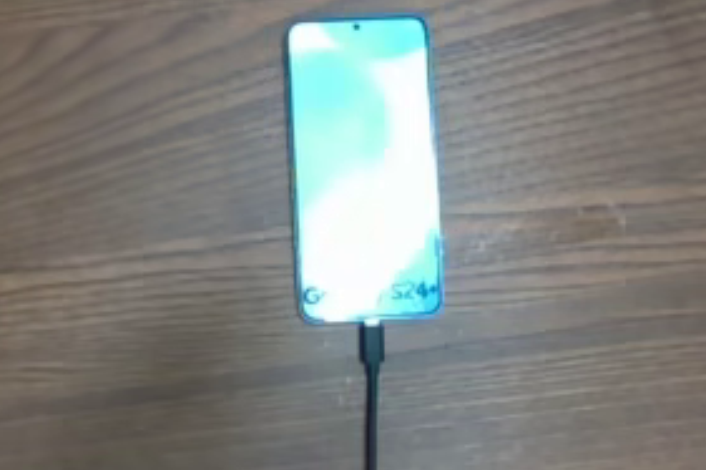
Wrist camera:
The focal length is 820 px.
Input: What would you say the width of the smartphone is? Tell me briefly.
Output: Best guess: 7.5cm.
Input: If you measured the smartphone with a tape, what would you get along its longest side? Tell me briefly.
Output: About 15.7cm, I think.
